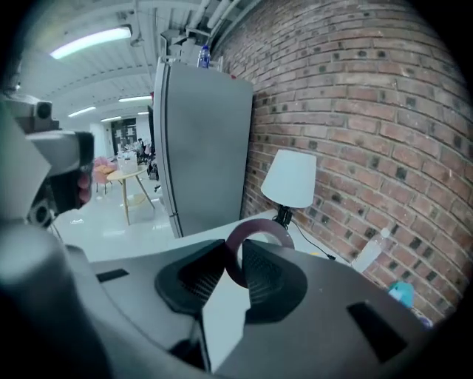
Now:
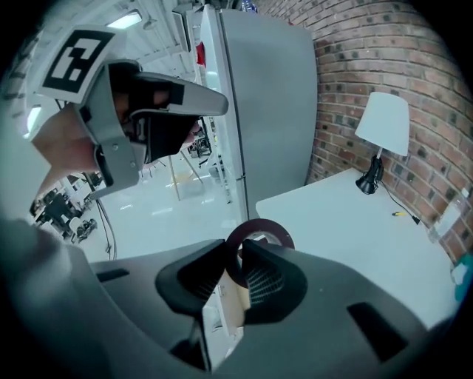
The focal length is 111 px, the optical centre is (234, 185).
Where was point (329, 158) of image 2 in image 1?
[257, 199]
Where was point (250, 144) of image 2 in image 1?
[180, 187]
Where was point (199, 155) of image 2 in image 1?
[157, 178]
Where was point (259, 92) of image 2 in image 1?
[189, 146]
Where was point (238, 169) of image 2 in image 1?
[170, 207]
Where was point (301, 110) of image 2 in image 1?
[230, 159]
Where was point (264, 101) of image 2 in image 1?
[193, 153]
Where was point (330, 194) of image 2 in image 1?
hidden
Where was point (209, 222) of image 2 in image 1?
[156, 249]
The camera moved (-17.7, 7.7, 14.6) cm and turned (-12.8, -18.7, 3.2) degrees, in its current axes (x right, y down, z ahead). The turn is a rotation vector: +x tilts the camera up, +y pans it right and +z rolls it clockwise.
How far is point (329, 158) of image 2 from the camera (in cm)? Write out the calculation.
In image 1: (257, 199)
Lens distortion: too large to triangulate
Depth by eye ≈ 57.4 cm
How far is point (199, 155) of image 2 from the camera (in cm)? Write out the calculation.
In image 1: (157, 178)
Lens distortion: too large to triangulate
Depth by eye ≈ 318.3 cm
